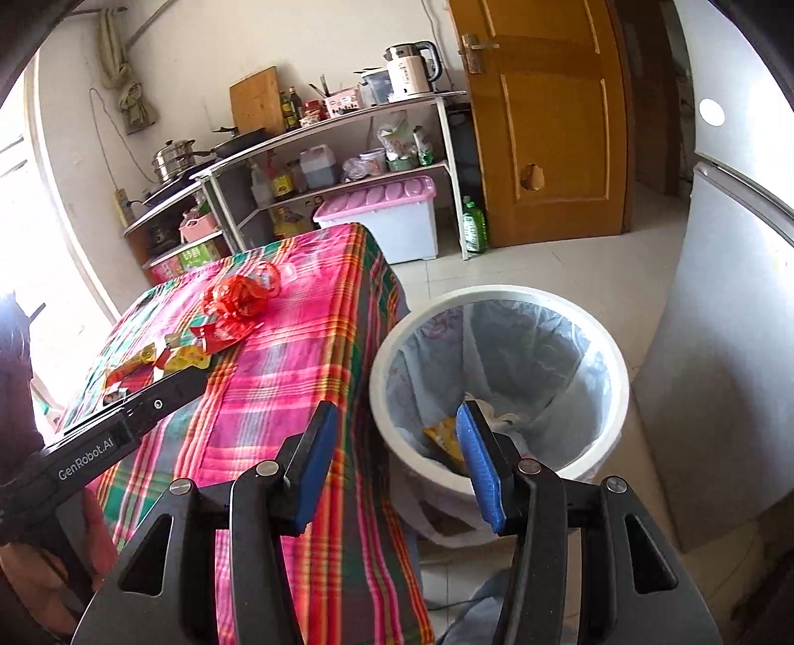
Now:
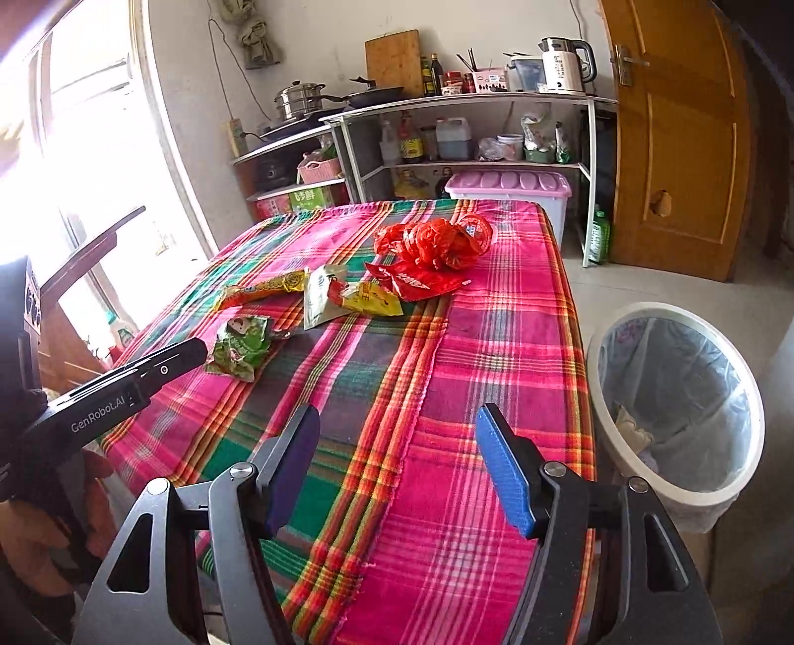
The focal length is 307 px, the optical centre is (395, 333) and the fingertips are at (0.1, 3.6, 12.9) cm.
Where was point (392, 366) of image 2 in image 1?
[197, 411]
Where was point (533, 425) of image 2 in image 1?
[278, 442]
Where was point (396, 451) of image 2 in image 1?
[192, 474]
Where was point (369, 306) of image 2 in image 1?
[185, 365]
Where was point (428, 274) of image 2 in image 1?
[235, 325]
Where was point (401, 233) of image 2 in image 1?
[212, 294]
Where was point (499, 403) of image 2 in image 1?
[257, 427]
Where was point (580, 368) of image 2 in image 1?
[333, 383]
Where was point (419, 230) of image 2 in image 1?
[219, 290]
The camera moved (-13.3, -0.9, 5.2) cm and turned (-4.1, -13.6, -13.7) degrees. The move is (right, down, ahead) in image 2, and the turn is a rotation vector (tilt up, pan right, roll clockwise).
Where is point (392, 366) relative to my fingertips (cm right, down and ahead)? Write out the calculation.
Same point in image 1: (197, 411)
Lens distortion: too large to triangulate
Depth by eye ≈ 22.8 cm
Right of the camera = (x - centre x) · depth / focal length = (392 - 395) · 22.8 / 307 = -0.2 cm
Down from the camera = (y - centre y) · depth / focal length = (366 - 333) · 22.8 / 307 = 2.5 cm
Offset = (right, down, depth) - fingertips = (-0.2, 2.5, 22.8) - (0.1, 3.6, 12.9) = (-0.3, -1.1, 9.9) cm
Between the fingers? no
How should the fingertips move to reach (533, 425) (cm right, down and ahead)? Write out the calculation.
Same point in image 1: (278, 442)
Lens distortion: too large to triangulate
Depth by eye ≈ 16.8 cm
Right of the camera ≈ 8.5 cm
Down from the camera ≈ 5.6 cm
Offset = (right, down, depth) - fingertips = (8.5, 5.6, 16.8) - (0.1, 3.6, 12.9) = (8.4, 2.0, 3.9) cm
Between the fingers? no
